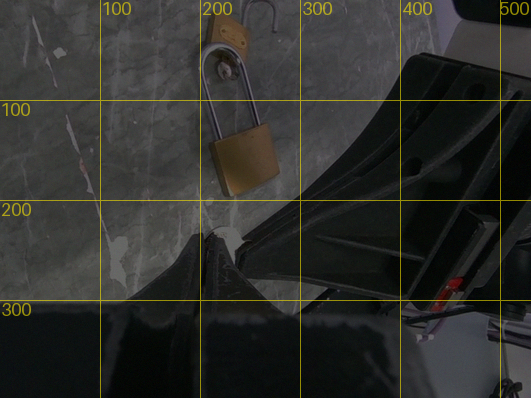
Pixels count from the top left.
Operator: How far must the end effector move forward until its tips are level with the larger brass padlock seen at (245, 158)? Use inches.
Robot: 4.9 inches
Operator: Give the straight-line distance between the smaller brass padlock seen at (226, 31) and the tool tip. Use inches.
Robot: 7.9 inches
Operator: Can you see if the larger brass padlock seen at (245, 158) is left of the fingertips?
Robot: Nope
